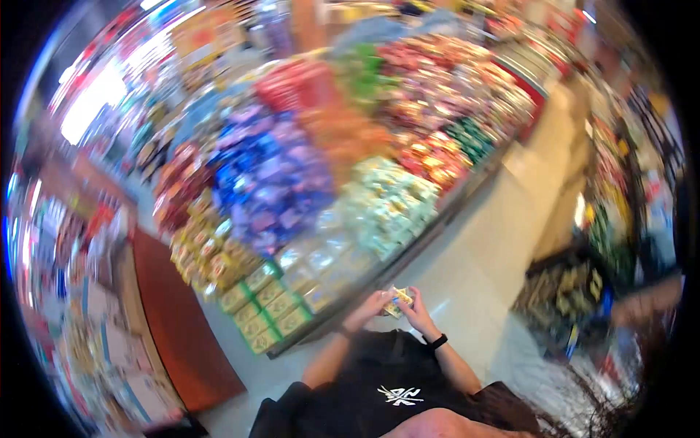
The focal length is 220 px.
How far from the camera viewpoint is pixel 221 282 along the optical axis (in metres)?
0.638

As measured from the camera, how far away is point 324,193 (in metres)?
0.725

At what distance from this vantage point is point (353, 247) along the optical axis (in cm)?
71.1

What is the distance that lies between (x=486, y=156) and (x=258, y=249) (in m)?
1.086

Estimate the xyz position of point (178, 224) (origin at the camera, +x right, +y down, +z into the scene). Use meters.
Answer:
(-0.597, 0.017, 0.613)

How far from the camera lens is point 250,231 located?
659 mm

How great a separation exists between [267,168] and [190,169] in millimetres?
292

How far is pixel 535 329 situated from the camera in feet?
3.162

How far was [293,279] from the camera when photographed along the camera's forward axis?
73.5 cm

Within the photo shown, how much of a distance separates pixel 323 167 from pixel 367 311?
1.482ft

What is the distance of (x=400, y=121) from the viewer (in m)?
0.880

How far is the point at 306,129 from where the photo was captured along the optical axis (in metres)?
0.668

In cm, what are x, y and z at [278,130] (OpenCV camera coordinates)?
(-22.0, -27.4, 62.9)

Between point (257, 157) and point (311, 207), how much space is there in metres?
0.237

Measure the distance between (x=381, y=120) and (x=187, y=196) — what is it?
79.0 centimetres

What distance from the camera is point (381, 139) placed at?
0.844m

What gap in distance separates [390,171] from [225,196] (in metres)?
0.536

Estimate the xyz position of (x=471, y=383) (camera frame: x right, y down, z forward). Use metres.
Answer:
(0.305, 0.410, 0.385)
